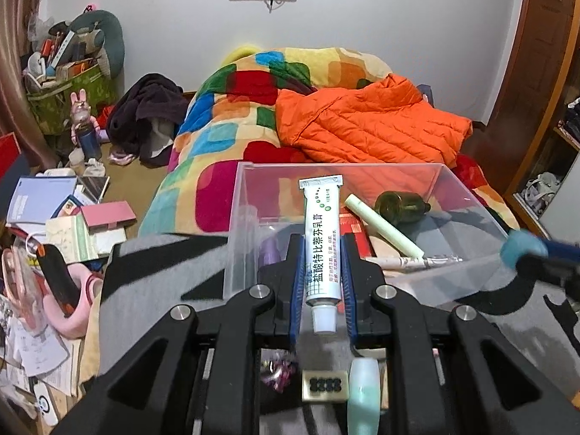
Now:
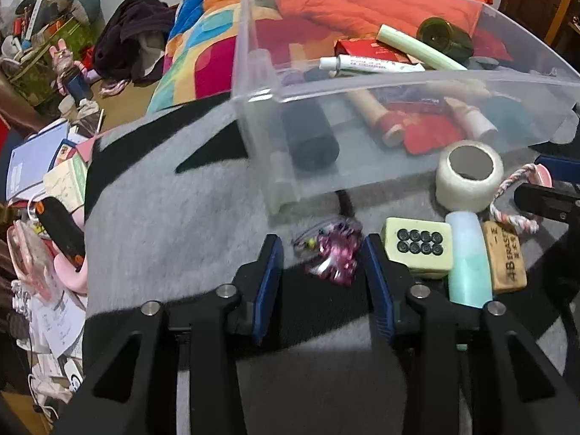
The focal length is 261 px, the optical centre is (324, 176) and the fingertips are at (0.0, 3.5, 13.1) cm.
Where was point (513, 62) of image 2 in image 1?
[467, 214]
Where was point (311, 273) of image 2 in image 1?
[262, 381]
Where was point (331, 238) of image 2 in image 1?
[278, 364]
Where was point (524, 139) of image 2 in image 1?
[452, 294]
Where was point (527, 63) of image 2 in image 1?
[475, 221]
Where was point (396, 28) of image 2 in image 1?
[360, 197]
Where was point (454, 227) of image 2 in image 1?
[357, 371]
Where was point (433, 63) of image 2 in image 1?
[383, 233]
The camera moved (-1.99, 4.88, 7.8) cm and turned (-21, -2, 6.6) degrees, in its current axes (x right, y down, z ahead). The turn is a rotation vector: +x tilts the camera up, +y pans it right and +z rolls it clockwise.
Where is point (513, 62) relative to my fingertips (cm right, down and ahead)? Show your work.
In image 1: (467, 214)
Lens distortion: too large to triangulate
Depth ≈ 19.6 cm
Right of the camera ≈ 19.4 cm
Down from the camera ≈ -11.7 cm
From the fingertips = (right, down, depth) - fingertips = (19.4, -11.7, 19.6) - (0.0, 3.5, 13.1) = (19.4, -15.2, 6.5) cm
Is that point where the fingertips would close? no
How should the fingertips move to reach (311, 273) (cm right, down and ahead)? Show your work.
In image 1: (262, 381)
Lens distortion: too large to triangulate
Depth ≈ 11.7 cm
Right of the camera ≈ -0.6 cm
Down from the camera ≈ 4.6 cm
From the fingertips = (right, down, depth) - fingertips = (-0.6, 4.6, 11.7) - (0.0, 3.5, 13.1) = (-0.6, 1.1, -1.4) cm
Is that point where the fingertips would close? yes
